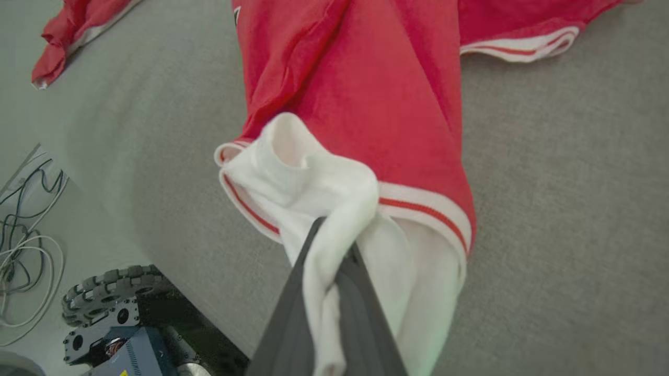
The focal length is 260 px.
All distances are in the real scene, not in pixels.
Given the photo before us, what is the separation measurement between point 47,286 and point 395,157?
0.94 m

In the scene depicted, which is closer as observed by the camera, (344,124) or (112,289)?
(344,124)

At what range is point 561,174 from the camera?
0.421 feet

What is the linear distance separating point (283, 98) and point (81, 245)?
0.83 metres

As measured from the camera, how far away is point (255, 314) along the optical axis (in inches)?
6.35

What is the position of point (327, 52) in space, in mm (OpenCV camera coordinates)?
(-3, -78, 148)

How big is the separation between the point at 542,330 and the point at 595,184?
0.251ft

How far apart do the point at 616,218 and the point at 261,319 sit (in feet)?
0.65

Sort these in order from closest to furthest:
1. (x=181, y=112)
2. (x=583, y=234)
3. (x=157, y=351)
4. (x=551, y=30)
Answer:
(x=583, y=234) → (x=551, y=30) → (x=181, y=112) → (x=157, y=351)

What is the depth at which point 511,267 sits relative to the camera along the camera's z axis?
0.404 ft

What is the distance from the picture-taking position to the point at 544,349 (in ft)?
0.37

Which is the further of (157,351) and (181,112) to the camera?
(157,351)

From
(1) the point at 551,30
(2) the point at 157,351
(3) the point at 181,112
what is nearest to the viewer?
(1) the point at 551,30

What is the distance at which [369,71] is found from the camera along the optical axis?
13.4 centimetres

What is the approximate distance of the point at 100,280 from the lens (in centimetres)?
37.7

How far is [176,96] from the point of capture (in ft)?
0.75

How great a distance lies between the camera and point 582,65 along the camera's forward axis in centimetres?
14.4

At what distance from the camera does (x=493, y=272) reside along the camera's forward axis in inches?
4.90

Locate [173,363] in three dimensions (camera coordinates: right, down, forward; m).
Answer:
(-0.229, 0.252, 0.356)

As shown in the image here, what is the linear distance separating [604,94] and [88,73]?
1.635ft

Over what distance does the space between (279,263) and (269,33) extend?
145 millimetres

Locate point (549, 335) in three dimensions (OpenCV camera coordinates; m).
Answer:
(0.099, 0.068, 0.112)

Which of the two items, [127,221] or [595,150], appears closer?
[595,150]
